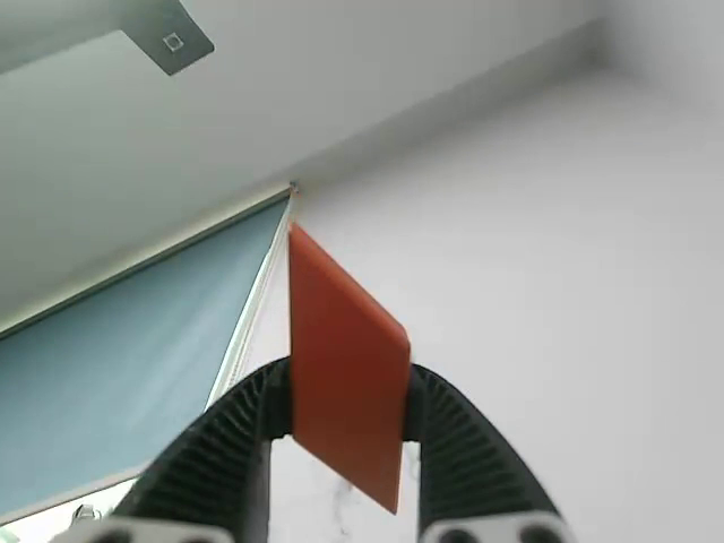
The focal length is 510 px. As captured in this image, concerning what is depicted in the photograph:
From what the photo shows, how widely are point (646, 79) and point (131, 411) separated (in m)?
1.413

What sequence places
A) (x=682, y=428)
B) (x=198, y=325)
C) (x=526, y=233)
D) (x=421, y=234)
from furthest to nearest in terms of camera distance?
(x=198, y=325) → (x=421, y=234) → (x=526, y=233) → (x=682, y=428)

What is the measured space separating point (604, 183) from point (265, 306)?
2.729 feet

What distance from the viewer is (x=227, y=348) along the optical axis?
123.4cm

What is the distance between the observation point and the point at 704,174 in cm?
83.7

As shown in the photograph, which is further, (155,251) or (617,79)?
(155,251)

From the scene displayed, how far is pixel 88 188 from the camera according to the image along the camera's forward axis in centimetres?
152.9

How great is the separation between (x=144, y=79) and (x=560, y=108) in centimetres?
102.4

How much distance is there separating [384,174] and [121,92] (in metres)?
0.701

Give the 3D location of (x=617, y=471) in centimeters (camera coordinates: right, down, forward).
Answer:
(27.0, 22.1, 56.8)

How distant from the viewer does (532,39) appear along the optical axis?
131.3 cm

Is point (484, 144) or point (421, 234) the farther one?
point (484, 144)

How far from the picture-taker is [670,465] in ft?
1.794

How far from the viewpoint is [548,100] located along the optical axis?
4.169ft

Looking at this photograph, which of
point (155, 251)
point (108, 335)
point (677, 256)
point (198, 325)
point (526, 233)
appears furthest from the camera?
point (155, 251)

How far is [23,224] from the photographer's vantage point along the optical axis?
1.605 metres

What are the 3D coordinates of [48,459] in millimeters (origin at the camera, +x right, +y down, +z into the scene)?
(-791, 457, 1241)

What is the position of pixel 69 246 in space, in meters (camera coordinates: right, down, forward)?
(-1.010, -0.086, 1.706)

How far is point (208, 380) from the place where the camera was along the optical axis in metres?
1.174

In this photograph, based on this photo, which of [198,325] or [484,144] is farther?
[198,325]

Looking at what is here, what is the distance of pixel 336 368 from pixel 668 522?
0.546 meters

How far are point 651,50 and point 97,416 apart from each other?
5.034 ft

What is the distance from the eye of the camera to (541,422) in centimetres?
65.2
